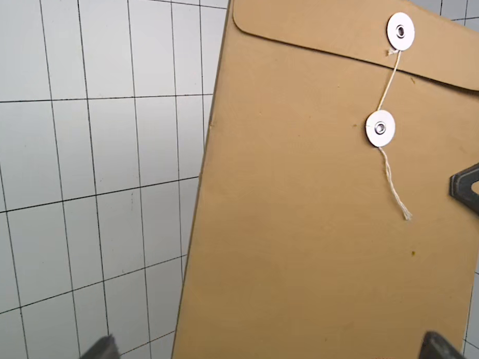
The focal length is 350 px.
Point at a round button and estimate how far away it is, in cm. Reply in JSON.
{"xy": [398, 27], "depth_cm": 24.6}
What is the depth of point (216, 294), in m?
0.211
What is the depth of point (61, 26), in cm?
54.0
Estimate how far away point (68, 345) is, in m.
0.633
